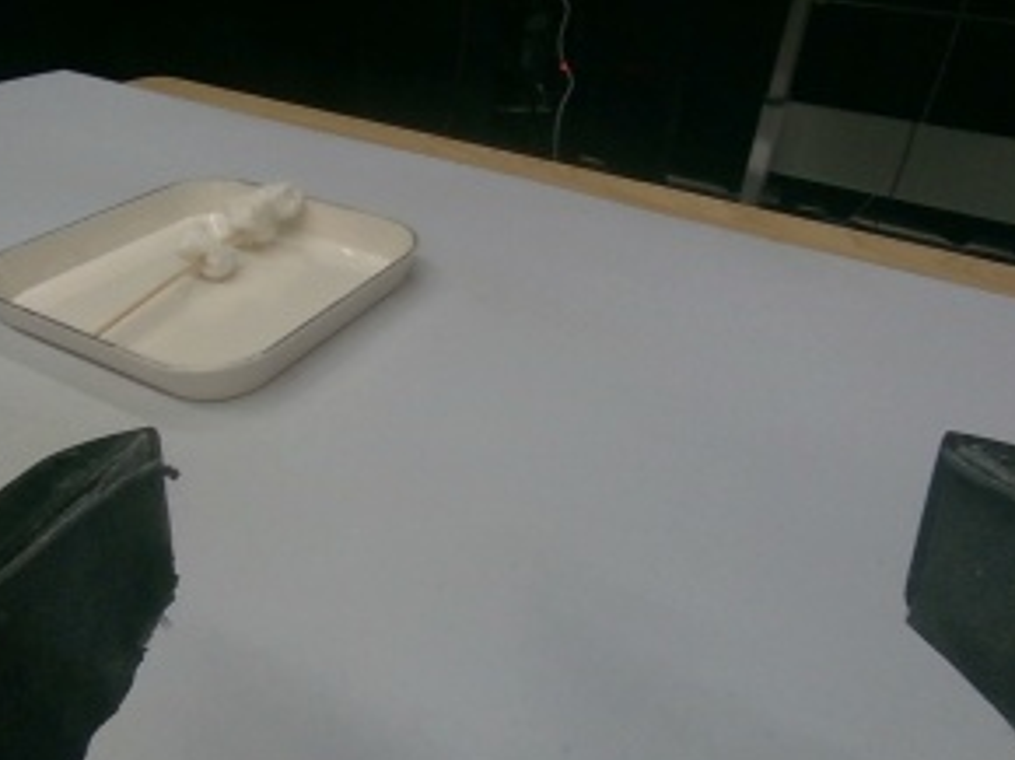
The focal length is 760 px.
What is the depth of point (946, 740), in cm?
18.0
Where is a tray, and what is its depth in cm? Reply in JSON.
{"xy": [211, 337], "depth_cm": 31.0}
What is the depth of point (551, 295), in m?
0.352
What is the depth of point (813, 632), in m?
0.204
